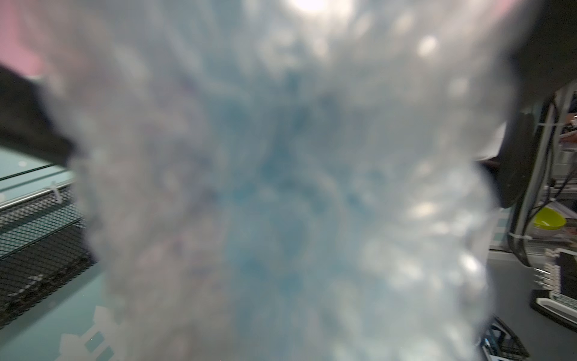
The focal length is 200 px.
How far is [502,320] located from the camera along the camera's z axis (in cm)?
45.7

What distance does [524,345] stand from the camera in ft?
1.355

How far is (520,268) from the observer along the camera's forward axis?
566 mm

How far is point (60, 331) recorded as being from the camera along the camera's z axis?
0.421m

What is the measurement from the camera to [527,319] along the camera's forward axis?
450 mm

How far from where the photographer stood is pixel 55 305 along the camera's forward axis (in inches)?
16.33

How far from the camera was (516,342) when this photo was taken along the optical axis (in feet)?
1.370

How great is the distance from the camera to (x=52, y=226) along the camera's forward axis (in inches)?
14.37

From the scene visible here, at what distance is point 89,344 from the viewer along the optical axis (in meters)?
0.462
